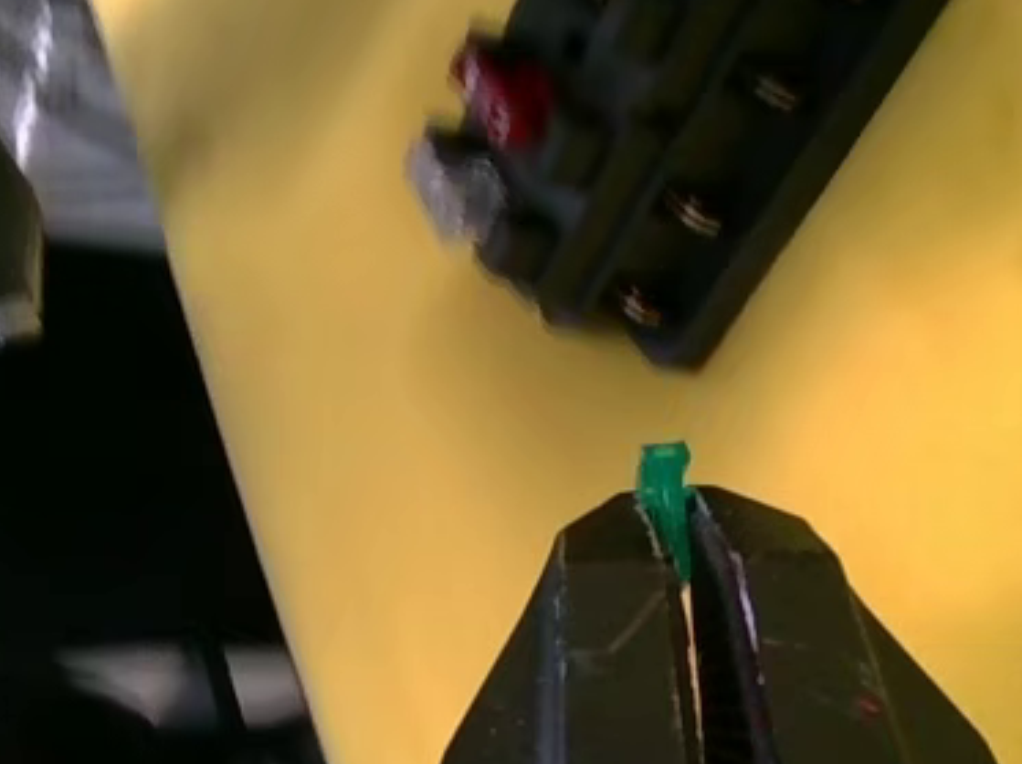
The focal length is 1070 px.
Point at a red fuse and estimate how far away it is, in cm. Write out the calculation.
Location: (505, 94)
Opposite edges: (485, 135), (513, 60)
Span in the image = sqrt((513 - 485)^2 + (135 - 60)^2) = 80 px
Real span: about 1.1 cm
Depth = focal length * real span / span in the image = 1070 * 1.1 / 80 = 14.7 cm
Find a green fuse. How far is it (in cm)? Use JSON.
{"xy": [664, 497], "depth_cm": 9.6}
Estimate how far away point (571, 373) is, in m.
0.177
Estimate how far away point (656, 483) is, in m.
0.098
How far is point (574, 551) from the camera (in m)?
0.081
